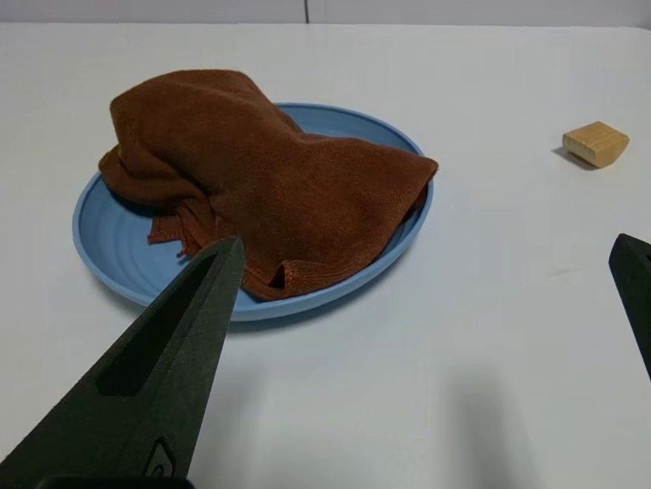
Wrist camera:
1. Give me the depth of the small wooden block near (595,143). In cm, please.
33.0 centimetres
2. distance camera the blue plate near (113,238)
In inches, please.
10.5 inches
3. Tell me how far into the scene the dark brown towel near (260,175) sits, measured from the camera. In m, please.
0.239 metres
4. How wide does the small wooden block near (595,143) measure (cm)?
3.7 centimetres
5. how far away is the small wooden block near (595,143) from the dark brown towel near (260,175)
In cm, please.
22.9 centimetres
